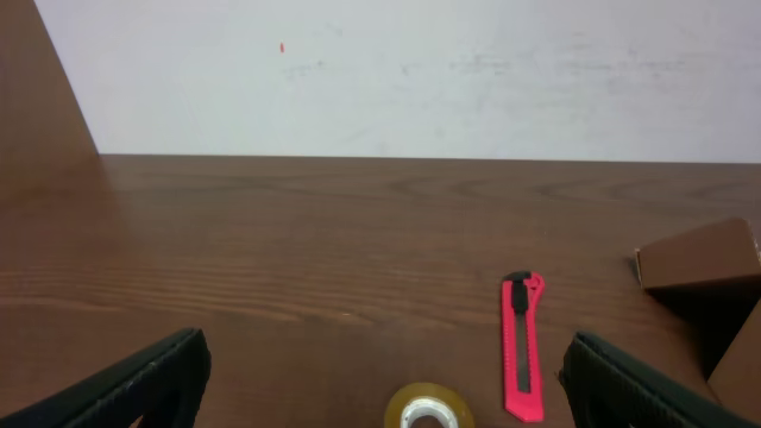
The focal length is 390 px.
The remaining forward travel before the fingers are even with the box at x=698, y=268 is 16.4 cm.
